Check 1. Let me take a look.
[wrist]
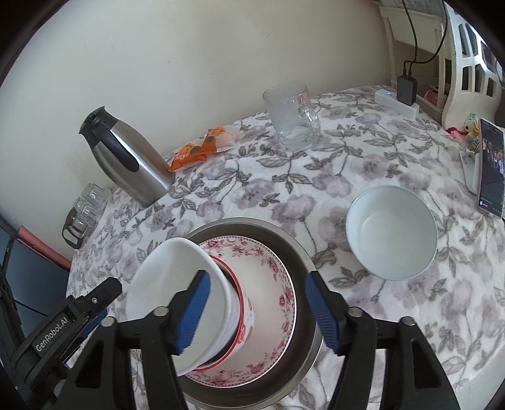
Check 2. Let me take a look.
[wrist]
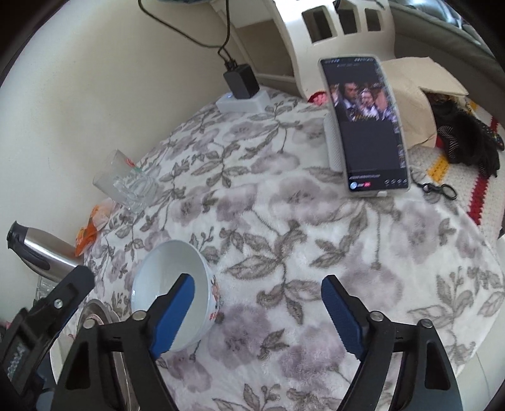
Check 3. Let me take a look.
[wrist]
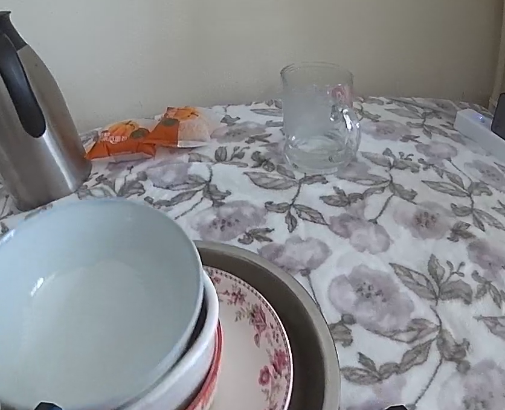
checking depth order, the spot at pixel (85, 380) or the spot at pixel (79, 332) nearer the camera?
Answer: spot at pixel (85, 380)
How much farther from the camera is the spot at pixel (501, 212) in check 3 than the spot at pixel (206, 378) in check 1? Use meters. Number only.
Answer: 0.22
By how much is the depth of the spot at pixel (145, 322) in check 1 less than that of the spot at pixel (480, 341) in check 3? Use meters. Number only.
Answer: 0.19
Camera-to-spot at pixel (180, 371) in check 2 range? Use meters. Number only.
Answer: 0.17
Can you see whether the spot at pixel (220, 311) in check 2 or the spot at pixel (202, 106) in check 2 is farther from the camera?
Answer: spot at pixel (202, 106) in check 2
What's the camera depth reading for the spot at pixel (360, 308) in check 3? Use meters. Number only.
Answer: 0.29
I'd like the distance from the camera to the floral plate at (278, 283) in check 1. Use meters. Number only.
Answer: 0.20
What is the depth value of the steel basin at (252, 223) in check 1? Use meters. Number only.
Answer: 0.23
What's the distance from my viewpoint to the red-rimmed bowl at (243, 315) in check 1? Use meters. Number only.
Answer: 0.14
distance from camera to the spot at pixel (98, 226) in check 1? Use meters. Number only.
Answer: 0.50
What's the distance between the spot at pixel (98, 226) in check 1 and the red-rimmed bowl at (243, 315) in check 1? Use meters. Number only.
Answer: 0.64
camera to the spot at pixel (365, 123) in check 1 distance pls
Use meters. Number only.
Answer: 0.32
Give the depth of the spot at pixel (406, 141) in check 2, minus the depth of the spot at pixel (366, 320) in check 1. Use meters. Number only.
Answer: 0.11
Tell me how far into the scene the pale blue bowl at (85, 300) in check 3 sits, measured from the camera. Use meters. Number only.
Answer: 0.16
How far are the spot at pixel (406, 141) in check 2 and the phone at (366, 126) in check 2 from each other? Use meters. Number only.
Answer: 0.08
